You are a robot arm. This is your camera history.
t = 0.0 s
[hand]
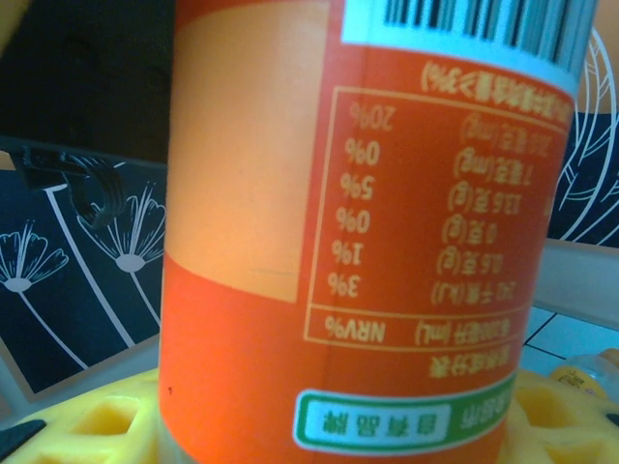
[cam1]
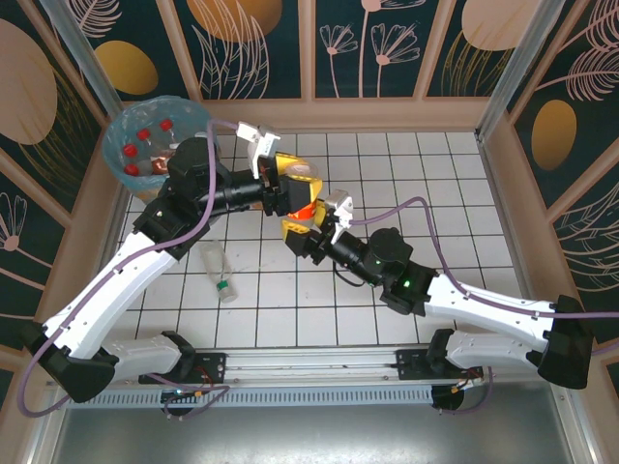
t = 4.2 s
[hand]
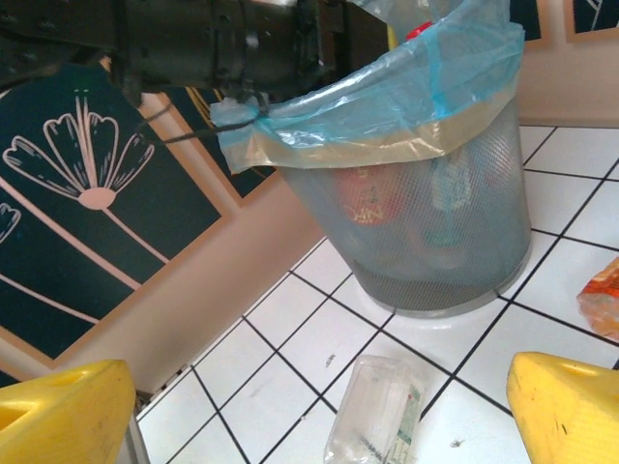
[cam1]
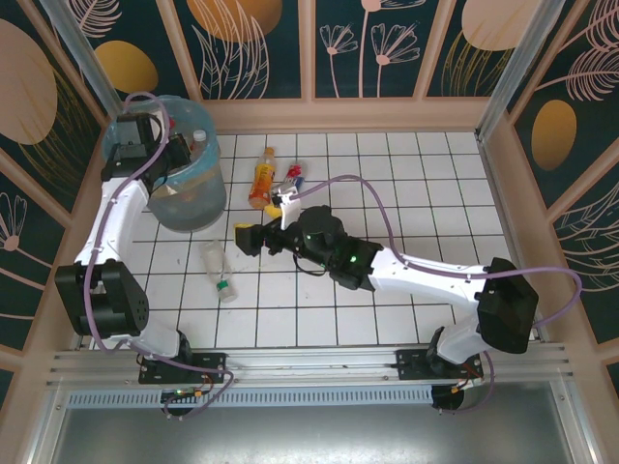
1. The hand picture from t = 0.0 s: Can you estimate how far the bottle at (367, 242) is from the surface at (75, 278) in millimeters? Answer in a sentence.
It's about 643 mm.
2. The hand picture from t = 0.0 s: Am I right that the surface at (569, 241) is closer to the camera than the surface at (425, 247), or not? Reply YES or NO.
NO.
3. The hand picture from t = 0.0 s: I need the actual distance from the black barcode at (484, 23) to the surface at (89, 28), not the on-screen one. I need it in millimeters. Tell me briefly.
Somewhere around 72 mm.
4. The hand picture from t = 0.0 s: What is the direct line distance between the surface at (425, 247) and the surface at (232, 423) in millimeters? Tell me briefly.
Close to 35 mm.
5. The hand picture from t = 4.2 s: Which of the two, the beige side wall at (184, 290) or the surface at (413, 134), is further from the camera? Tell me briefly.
Probably the beige side wall at (184, 290).
